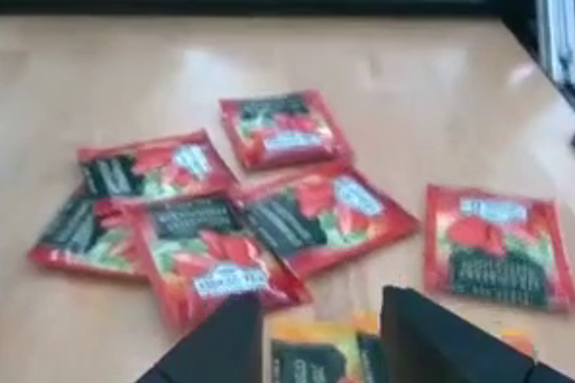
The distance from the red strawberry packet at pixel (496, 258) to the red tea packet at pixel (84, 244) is 190 millimetres.
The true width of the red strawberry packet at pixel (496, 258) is 63 millimetres.
